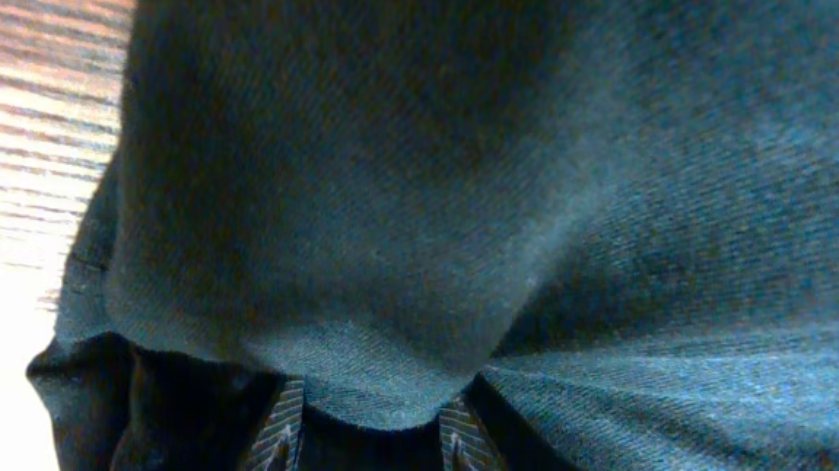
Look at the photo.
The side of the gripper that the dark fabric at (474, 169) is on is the right.
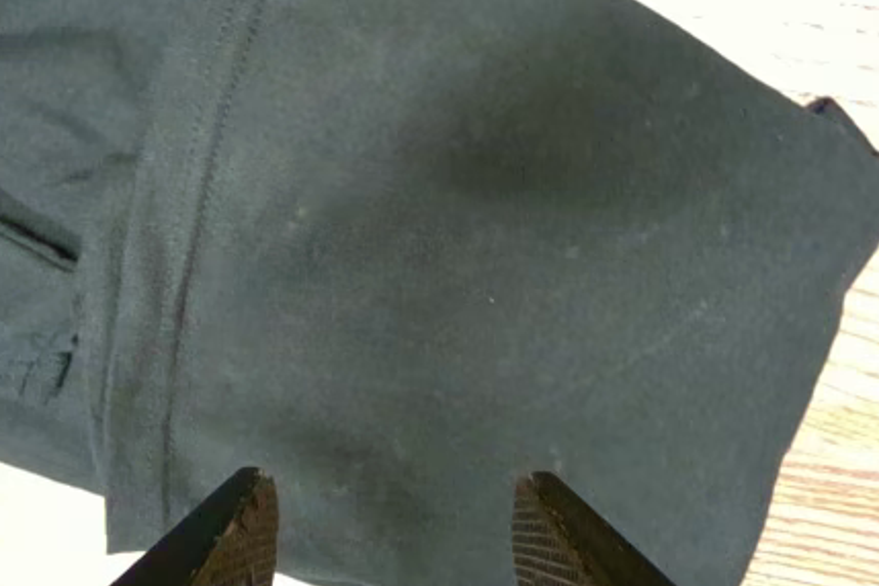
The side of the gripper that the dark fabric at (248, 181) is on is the left.
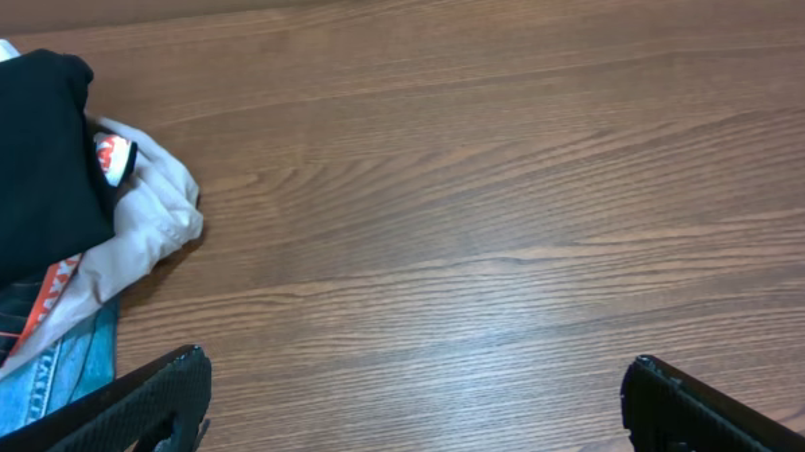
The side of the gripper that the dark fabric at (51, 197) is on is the left.
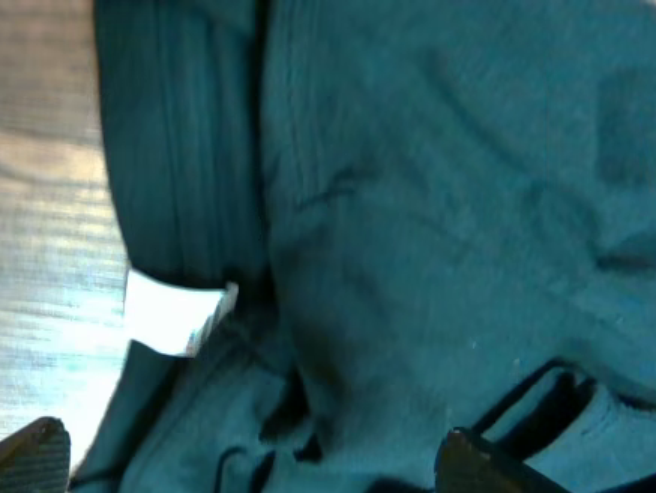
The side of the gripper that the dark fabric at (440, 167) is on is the right.
